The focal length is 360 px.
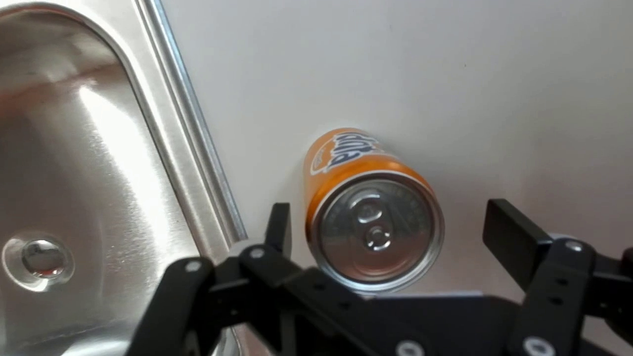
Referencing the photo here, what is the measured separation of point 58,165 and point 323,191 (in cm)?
30.0

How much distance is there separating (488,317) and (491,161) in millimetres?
189

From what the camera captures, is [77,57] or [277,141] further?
[77,57]

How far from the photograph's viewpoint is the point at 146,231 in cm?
35.5

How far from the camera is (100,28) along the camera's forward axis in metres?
0.207

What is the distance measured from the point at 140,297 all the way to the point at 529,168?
0.375 m

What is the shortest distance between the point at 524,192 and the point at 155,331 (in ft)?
0.852

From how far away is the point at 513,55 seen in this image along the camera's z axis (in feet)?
0.771

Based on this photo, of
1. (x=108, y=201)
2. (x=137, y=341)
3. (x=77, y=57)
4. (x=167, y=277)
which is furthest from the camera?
(x=108, y=201)

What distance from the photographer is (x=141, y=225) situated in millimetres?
353

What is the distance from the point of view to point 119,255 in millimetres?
361

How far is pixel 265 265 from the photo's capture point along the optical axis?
0.359ft

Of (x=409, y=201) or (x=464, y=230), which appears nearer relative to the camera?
(x=409, y=201)

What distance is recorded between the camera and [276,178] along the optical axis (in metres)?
0.247

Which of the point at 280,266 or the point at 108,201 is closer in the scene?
the point at 280,266

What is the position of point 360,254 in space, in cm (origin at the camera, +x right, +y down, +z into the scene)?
(1.8, 3.4, 16.2)

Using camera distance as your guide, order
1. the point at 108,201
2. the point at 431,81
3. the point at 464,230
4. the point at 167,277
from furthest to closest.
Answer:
1. the point at 108,201
2. the point at 464,230
3. the point at 431,81
4. the point at 167,277

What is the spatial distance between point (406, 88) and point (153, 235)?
0.275m

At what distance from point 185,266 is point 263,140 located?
143mm

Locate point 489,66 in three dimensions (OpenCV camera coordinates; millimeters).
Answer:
(111, -73, 236)

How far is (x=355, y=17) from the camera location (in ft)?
0.730

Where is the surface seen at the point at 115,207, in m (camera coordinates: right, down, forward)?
(-0.195, 0.027, 0.347)

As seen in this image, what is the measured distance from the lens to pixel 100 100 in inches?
12.52
